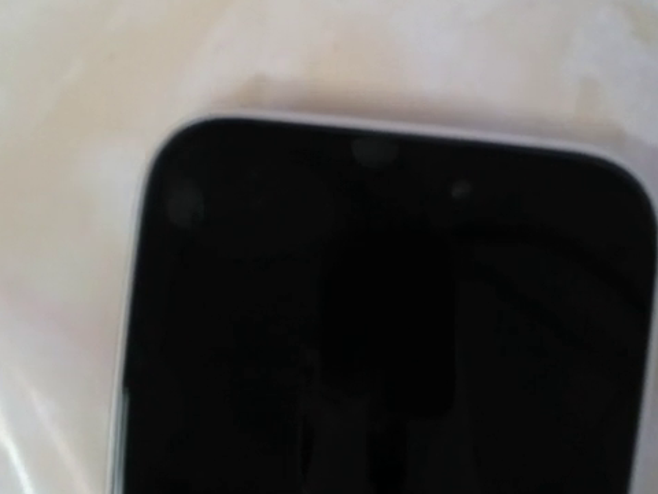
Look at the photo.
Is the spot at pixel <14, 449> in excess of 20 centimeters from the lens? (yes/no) No
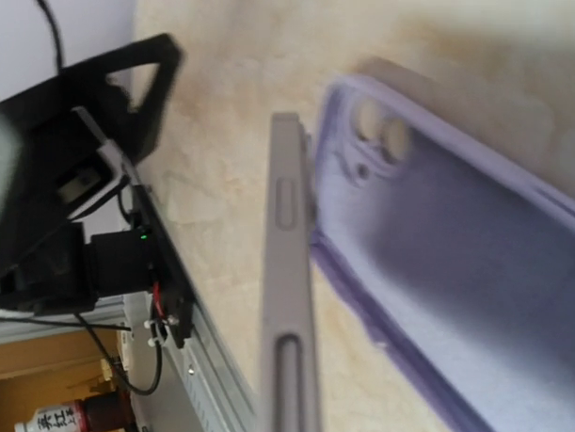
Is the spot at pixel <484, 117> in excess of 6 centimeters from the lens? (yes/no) Yes
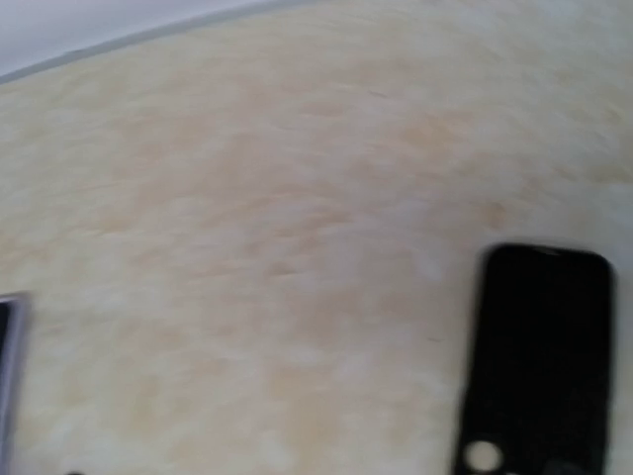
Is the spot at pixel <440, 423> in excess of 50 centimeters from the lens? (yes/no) No
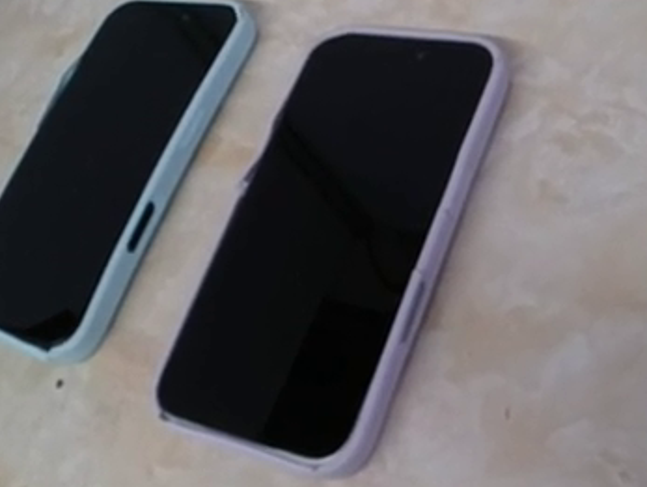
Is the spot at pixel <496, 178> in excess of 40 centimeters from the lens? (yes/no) No
